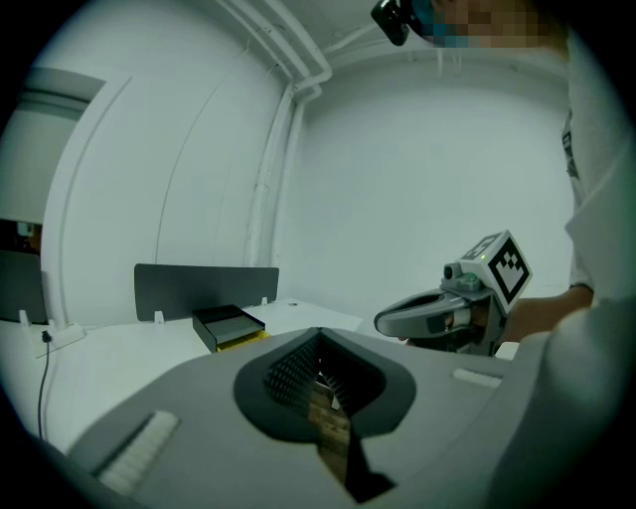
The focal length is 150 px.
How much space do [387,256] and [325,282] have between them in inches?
19.20

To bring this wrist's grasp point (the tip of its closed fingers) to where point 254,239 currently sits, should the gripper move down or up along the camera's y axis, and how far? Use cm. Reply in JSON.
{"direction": "up", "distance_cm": 14.8}

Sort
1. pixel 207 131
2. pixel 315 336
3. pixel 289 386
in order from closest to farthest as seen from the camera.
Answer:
pixel 289 386 → pixel 315 336 → pixel 207 131

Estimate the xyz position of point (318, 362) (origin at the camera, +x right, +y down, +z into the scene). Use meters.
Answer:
(0.000, 0.078, 0.094)

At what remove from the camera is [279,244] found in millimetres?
1076

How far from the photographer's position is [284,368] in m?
0.060

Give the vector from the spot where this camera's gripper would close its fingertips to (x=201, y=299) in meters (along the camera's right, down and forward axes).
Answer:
(-0.571, 0.166, 0.487)

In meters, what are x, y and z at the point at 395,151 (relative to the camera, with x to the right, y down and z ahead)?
(0.601, -0.811, 0.973)

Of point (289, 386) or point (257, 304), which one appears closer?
point (289, 386)

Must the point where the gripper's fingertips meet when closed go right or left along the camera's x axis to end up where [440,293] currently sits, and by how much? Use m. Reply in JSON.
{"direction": "right", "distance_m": 0.148}

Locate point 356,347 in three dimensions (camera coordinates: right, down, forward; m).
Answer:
(0.020, 0.049, 0.071)

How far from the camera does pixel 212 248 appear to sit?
0.745 meters

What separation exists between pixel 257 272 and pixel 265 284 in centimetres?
10.9

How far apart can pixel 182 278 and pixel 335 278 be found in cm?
93.0

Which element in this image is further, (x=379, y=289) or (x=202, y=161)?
(x=379, y=289)

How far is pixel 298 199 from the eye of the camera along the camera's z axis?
1329 millimetres

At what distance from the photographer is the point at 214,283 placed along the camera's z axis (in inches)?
25.62

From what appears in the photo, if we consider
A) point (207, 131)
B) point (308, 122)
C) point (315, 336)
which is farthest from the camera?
point (308, 122)

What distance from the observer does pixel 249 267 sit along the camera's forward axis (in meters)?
0.829

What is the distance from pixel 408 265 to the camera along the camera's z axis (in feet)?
2.913

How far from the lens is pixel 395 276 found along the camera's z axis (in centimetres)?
92.1

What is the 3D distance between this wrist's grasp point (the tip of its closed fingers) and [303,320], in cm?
77.2

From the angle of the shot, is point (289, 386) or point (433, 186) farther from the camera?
point (433, 186)

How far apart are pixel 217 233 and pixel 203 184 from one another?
0.285 metres

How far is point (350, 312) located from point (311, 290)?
0.346m

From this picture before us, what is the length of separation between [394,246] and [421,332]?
0.921m

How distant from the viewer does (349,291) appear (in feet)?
3.435
